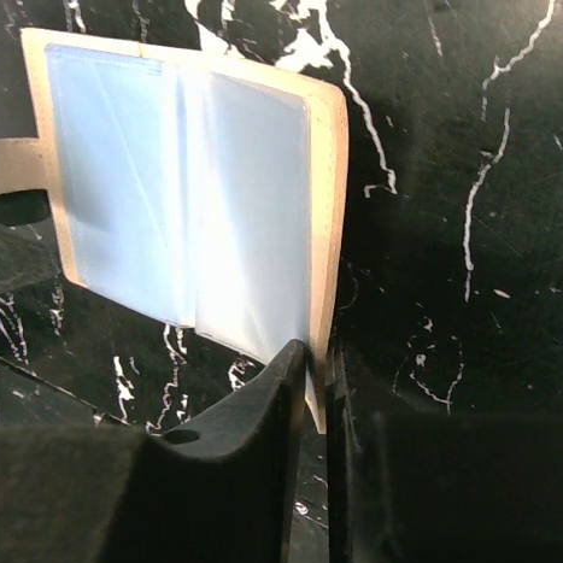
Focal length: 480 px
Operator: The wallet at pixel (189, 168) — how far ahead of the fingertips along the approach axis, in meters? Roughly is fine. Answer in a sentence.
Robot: In the gripper's forward direction, the gap from the tips to the wallet at pixel (189, 168) measures 0.05 m.
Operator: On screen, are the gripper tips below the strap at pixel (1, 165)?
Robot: Yes.
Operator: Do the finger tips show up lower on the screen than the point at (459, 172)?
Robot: Yes.
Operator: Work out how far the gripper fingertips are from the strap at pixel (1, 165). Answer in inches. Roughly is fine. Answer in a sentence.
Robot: Measured from the fingertips, the strap at pixel (1, 165) is 6 in away.
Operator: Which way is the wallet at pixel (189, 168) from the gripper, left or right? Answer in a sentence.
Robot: Aligning the TCP with the wallet at pixel (189, 168) requires a shift to the left.
